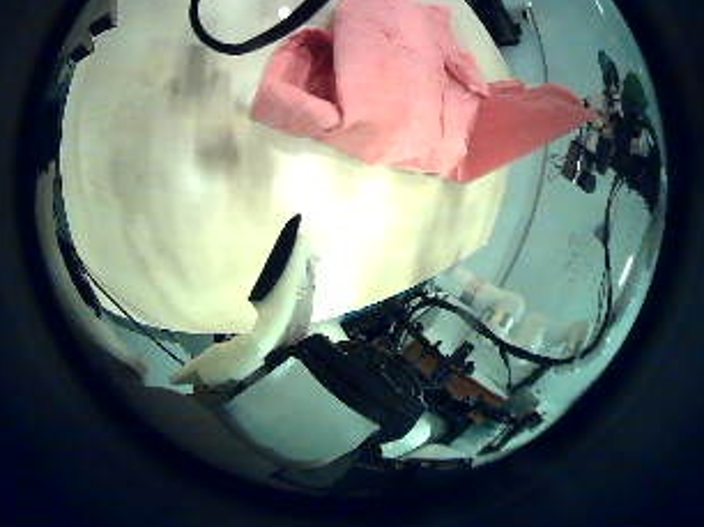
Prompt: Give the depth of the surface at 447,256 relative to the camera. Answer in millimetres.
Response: about 481 mm

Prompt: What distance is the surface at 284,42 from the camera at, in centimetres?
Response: about 6 cm

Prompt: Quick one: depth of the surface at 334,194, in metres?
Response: about 0.19 m

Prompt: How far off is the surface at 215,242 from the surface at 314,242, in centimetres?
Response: about 11 cm

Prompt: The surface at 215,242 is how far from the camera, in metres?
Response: about 0.16 m

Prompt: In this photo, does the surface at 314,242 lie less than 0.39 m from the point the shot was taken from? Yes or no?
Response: yes

